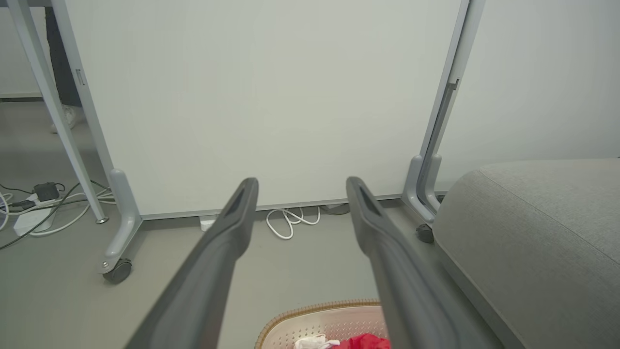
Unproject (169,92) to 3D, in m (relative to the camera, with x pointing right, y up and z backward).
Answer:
(-0.353, 0.188, -0.588)

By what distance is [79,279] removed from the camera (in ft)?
1.973

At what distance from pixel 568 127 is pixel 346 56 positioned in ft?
3.351

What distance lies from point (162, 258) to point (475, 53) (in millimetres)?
1117

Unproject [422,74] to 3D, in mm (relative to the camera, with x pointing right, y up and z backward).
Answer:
(336, 275, -701)

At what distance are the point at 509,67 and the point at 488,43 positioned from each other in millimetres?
131

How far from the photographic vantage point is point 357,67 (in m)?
0.653

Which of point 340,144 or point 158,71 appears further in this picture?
point 340,144

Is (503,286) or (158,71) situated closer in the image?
(503,286)

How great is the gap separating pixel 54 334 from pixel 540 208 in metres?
1.030

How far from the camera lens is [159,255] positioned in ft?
2.268

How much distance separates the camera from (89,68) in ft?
1.732

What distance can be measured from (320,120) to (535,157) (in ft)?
3.171

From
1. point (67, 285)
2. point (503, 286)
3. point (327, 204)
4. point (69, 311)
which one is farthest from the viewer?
point (327, 204)

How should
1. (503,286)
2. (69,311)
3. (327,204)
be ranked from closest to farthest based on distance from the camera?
(503,286) → (69,311) → (327,204)

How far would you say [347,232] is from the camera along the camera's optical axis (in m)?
0.823

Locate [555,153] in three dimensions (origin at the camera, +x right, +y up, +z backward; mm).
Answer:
(1060, 57, -979)

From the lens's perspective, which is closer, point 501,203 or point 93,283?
point 501,203

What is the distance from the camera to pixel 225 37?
558 mm

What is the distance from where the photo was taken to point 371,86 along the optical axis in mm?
686

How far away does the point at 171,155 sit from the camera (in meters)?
0.664

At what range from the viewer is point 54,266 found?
62.7 cm

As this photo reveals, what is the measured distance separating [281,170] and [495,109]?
767 millimetres
